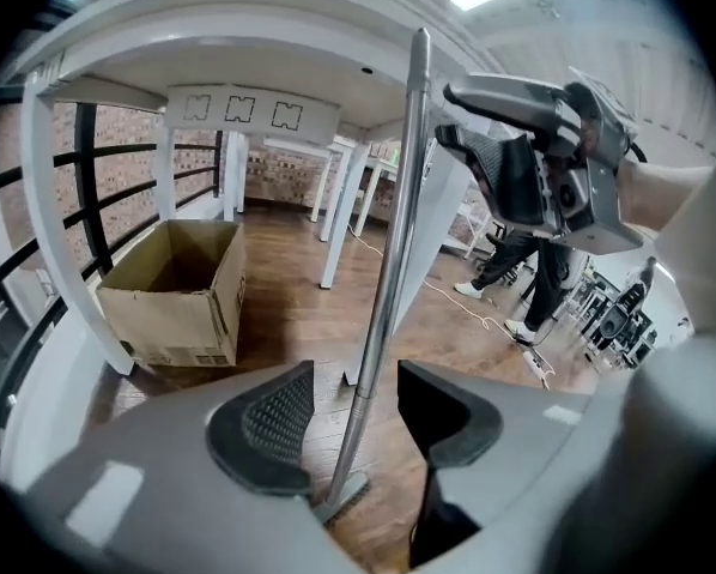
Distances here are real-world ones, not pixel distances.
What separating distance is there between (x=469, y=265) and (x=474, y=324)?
1555 mm

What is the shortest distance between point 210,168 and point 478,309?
2.365 metres

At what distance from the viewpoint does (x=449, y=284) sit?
1447 mm

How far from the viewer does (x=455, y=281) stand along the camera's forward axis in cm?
156.9

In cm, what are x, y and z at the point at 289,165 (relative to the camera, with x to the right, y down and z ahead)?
(-69.7, -122.8, 153.8)

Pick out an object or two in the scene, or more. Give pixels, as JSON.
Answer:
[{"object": "handle", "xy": [387, 287]}, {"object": "cardboard box", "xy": [176, 291]}]

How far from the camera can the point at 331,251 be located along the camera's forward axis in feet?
2.550

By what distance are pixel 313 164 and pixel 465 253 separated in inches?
100.10

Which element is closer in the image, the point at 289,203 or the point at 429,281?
the point at 429,281

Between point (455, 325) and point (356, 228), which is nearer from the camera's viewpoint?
point (455, 325)

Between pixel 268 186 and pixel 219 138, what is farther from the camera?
pixel 268 186

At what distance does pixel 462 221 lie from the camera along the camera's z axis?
2.903m

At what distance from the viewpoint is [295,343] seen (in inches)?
22.88

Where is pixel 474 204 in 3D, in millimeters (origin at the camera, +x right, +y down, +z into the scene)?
(1660, -1154, 2154)

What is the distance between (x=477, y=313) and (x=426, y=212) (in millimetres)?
1230

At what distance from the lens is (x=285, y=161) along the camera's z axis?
1.496 metres

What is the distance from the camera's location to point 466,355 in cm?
78.6

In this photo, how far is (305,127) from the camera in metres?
0.367
